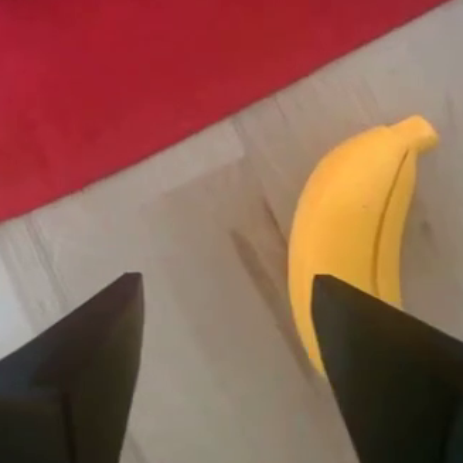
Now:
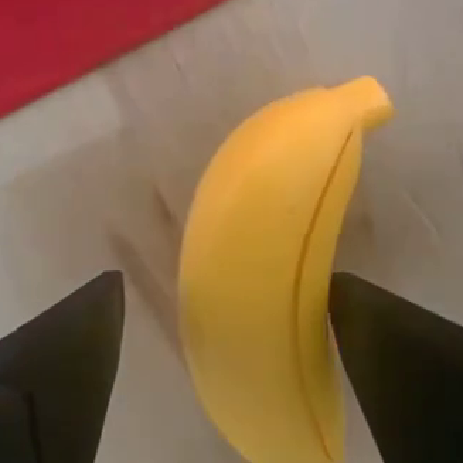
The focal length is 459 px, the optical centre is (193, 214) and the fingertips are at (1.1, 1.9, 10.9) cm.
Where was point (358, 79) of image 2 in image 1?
[410, 118]
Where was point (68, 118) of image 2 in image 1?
[205, 150]
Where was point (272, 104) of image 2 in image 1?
[349, 139]
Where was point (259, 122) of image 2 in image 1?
[340, 152]
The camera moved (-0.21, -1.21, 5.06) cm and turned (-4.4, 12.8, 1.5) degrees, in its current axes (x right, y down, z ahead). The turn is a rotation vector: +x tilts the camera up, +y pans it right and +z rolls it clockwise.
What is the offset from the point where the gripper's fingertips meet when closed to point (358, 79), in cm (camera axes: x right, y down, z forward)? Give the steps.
Match in image 1: (410, 118)
Lens distortion: small
Corrected for the turn = (410, 118) rotated by (4.4, -12.8, -1.5) degrees = (295, 85)
Disparity in x = 295 - 358 = -63 px
Pixels from centre = 295 - 193 = 102 px
Depth = (focal length × move right - pixels from centre × move ahead) / disparity = (459 × (-0.21) - 102 × 5.06) / (-63) = (-96.39 - 516.12) / (-63) = -612.51 / (-63) = 9.7 cm
Right of the camera = (x - centre x) × depth / focal length = (358 - 193) × 9.7 / 459 = 3.5 cm
Down from the camera = (y - centre y) × depth / focal length = (79 - 214) × 9.7 / 459 = -2.9 cm
Offset = (right, down, depth) - fingertips = (3.5, -2.9, 9.7) - (1.1, 1.9, 10.9) = (2.4, -4.8, -1.2) cm
Would closing now pinch that exact spot? no
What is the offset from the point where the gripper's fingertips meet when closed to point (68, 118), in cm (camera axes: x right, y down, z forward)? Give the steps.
Match in image 1: (205, 150)
Lens distortion: small
Corrected for the turn = (205, 150) rotated by (4.4, -12.8, -1.5) degrees = (98, 113)
Disparity in x = 98 - 68 = 30 px
Pixels from centre = 98 - 193 = -95 px
Depth = (focal length × move right - pixels from centre × move ahead) / disparity = (459 × (-0.21) - (-95) × 5.06) / 30 = (-96.39 - (-480.7)) / 30 = 384.31 / 30 = 12.8 cm
Right of the camera = (x - centre x) × depth / focal length = (68 - 193) × 12.8 / 459 = -3.5 cm
Down from the camera = (y - centre y) × depth / focal length = (118 - 214) × 12.8 / 459 = -2.7 cm
Offset = (right, down, depth) - fingertips = (-3.5, -2.7, 12.8) - (1.1, 1.9, 10.9) = (-4.6, -4.6, 1.9) cm
Would closing now pinch that exact spot? no
